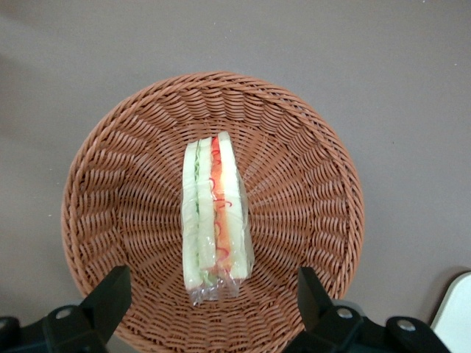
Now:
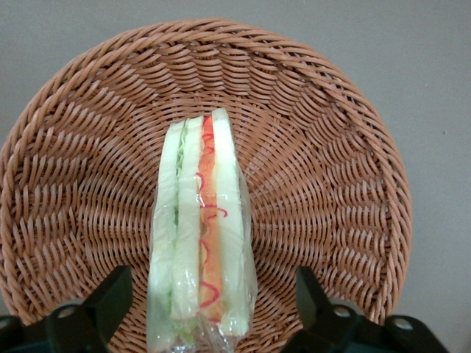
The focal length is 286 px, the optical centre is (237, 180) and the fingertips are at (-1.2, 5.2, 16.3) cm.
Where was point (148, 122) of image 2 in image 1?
[170, 142]
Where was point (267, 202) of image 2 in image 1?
[260, 199]
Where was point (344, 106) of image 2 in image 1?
[311, 128]
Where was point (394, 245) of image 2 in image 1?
[352, 226]
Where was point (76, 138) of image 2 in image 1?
[119, 156]
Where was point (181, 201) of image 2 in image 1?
[200, 197]
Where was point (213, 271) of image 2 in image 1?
[224, 240]
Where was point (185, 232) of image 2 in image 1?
[204, 216]
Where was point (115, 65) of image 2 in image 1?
[150, 104]
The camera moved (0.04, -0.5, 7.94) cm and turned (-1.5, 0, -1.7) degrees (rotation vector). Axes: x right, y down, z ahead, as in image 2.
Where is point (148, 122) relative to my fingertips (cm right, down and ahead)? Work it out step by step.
In image 1: (170, 142)
Lens distortion: small
With the camera's turn undone = (170, 142) rotated by (1.5, 0, 1.7) degrees = (171, 132)
Disparity in x = 171 - 148 = 23 px
Pixels from centre = 171 - 237 = -66 px
Depth = (focal length × move right - pixels from centre × move ahead) / disparity = (286 × 0.04 - (-66) × 7.94) / 23 = (11.44 - (-524.04)) / 23 = 535.48 / 23 = 23.3 cm
Right of the camera = (x - centre x) × depth / focal length = (148 - 237) × 23.3 / 286 = -7.3 cm
Down from the camera = (y - centre y) × depth / focal length = (122 - 180) × 23.3 / 286 = -4.7 cm
Offset = (right, down, depth) - fingertips = (-7.3, -4.7, 23.3) - (-1.2, 5.2, 16.3) = (-6.1, -9.9, 7.0) cm
Would the fingertips close on that exact spot? no
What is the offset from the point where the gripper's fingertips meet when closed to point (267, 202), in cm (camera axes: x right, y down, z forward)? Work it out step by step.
In image 1: (260, 199)
Lens distortion: small
With the camera's turn undone = (260, 199) rotated by (1.5, 0, 1.7) degrees = (260, 192)
Disparity in y = 192 - 202 = -10 px
Pixels from centre = 192 - 180 = 12 px
Depth = (focal length × move down - pixels from centre × move ahead) / disparity = (286 × (-0.5) - 12 × 7.94) / (-10) = (-143 - 95.28) / (-10) = -238.28 / (-10) = 23.8 cm
Right of the camera = (x - centre x) × depth / focal length = (267 - 237) × 23.8 / 286 = 2.5 cm
Down from the camera = (y - centre y) × depth / focal length = (202 - 180) × 23.8 / 286 = 1.8 cm
Offset = (right, down, depth) - fingertips = (2.5, 1.8, 23.8) - (-1.2, 5.2, 16.3) = (3.7, -3.4, 7.5) cm
Would the fingertips close on that exact spot? no
